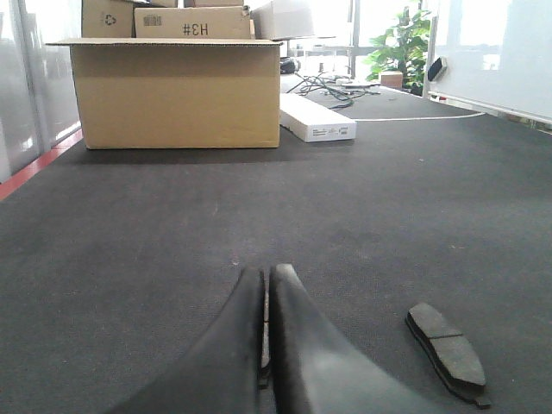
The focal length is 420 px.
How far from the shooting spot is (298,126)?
113.3cm

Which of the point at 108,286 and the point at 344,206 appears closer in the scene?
the point at 108,286

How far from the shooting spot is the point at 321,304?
0.43 m

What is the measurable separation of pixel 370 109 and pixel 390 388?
1.58m

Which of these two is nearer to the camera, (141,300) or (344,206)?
(141,300)

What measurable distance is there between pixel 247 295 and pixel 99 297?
1.291ft

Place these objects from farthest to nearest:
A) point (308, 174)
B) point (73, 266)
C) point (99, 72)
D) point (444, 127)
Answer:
point (444, 127) > point (99, 72) > point (308, 174) > point (73, 266)

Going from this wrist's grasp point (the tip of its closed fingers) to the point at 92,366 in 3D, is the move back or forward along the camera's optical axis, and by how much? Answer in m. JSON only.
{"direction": "forward", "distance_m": 0.233}

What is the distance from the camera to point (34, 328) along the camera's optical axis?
0.40 meters

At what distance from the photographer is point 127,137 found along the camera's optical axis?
0.99 meters

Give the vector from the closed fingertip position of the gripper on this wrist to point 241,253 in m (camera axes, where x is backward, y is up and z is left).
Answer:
(-0.414, -0.051, 0.030)

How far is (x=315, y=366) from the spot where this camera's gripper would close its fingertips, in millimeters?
50

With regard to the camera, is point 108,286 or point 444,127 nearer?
point 108,286

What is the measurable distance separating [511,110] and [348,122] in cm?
63.1

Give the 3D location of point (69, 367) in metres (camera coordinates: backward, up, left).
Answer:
(-0.352, -0.147, 0.161)

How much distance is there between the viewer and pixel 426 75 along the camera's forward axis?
72.56 inches

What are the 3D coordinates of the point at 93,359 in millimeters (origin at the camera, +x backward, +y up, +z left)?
(-361, -143, 144)

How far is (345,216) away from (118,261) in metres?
0.33

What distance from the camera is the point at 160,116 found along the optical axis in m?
0.98

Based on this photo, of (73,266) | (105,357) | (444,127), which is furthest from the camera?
(444,127)

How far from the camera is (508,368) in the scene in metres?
0.35

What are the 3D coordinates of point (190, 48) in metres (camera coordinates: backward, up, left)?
(-0.926, 0.304, 0.163)

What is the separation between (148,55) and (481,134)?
0.88 m

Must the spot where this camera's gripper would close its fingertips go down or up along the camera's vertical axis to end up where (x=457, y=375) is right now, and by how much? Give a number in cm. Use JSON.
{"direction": "down", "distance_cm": 11.3}

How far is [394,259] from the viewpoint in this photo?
52.0cm

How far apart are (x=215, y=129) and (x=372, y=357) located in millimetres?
726

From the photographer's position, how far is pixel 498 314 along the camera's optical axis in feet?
1.38
